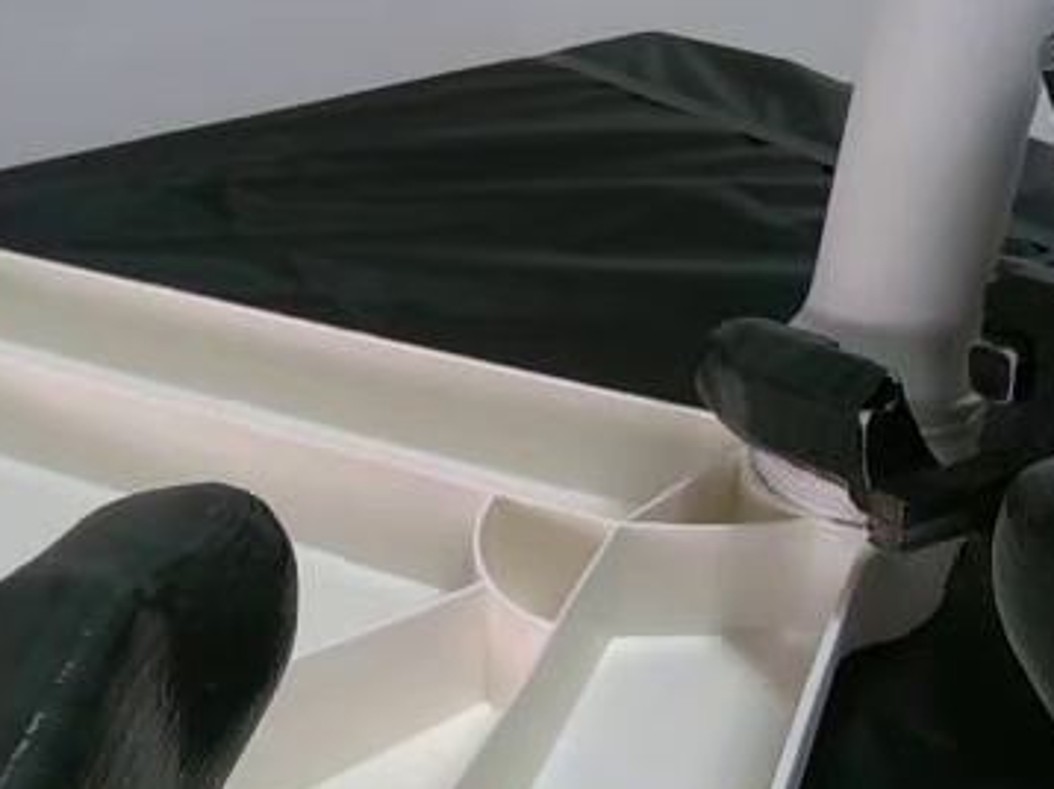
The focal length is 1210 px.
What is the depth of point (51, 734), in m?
0.063
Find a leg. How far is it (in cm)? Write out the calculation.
Location: (958, 66)
Opposite edges: (861, 63), (1033, 101)
Span in pixels = sqrt((1033 - 861)^2 + (101 - 63)^2) = 176 px
True span: about 3.5 cm
Depth = focal length * true span / span in pixels = 1210 * 3.5 / 176 = 24.1 cm
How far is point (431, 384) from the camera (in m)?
0.334
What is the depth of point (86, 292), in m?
0.374
